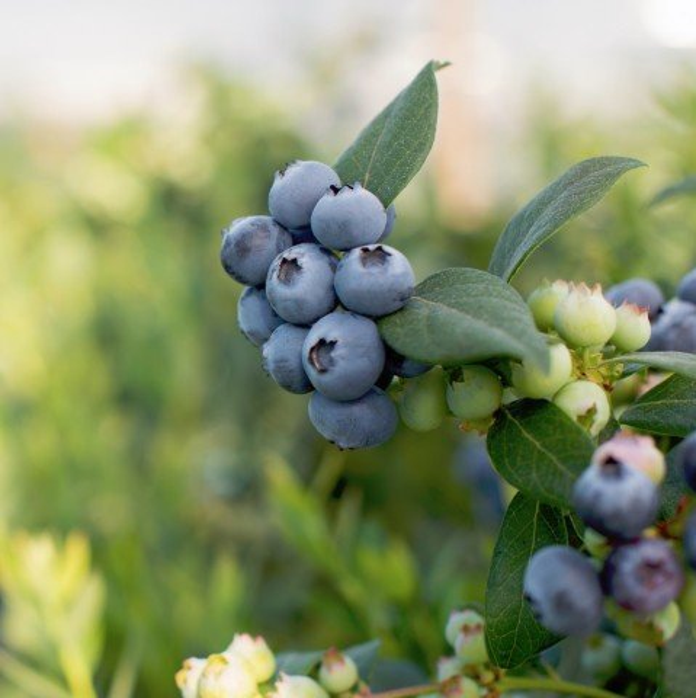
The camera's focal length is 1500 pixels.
Need depth of the green leaf at pixel (x=509, y=582) from the camera. A rough figure will do.
0.29 meters
Need depth of the blueberry cluster at pixel (x=323, y=298) from the camera. A rough figure will do.
0.28 meters
Need depth of the blueberry at pixel (x=343, y=355) from the camera. A rough figure will do.
0.27 meters
